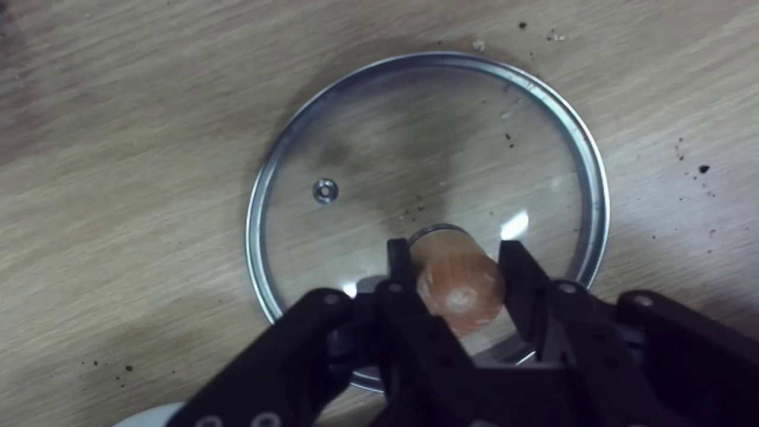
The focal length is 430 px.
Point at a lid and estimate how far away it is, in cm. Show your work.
Pixel: (439, 140)
Endpoints: (251, 198), (600, 158)
Apparent size = √((600 − 251)² + (198 − 158)²) = 351 px
Real size ≈ 15.9 cm
Depth = focal length × real size / apparent size = 430 × 15.9 / 351 = 19.5 cm
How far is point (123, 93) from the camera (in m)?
0.17
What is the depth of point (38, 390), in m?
0.22
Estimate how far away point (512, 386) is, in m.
0.09
